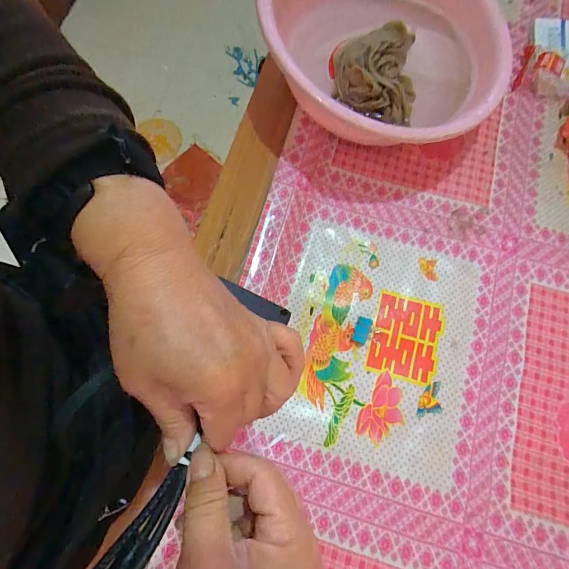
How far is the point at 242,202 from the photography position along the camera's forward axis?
0.486 meters

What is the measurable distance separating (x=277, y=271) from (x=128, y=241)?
31.0 cm

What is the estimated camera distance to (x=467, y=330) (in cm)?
46.7

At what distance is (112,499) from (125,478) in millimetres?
15

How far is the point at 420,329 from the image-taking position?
1.521ft

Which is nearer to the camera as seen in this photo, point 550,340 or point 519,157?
point 550,340

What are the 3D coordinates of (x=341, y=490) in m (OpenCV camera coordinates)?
(0.065, 0.236, 0.415)

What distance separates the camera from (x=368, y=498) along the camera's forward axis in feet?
1.350

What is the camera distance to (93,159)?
0.167 metres

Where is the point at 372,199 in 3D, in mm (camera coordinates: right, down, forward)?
(127, -123, 521)

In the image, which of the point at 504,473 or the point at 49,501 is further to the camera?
the point at 504,473

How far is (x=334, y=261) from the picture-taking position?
1.608ft

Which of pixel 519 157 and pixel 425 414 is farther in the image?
pixel 519 157

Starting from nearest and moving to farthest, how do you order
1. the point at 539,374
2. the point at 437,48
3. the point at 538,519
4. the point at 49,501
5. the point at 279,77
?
the point at 49,501 < the point at 538,519 < the point at 539,374 < the point at 279,77 < the point at 437,48

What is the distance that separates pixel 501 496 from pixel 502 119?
20.59 inches

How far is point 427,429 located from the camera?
1.423 ft

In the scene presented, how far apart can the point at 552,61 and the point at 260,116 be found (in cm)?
44.6

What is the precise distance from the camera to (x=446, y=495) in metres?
0.411

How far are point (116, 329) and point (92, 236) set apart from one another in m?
0.045

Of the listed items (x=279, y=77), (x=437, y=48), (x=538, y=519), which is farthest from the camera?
(x=437, y=48)

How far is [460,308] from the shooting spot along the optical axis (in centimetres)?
47.4

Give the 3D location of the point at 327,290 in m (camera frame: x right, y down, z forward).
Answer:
(0.057, 0.008, 0.478)

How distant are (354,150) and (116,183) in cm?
43.2
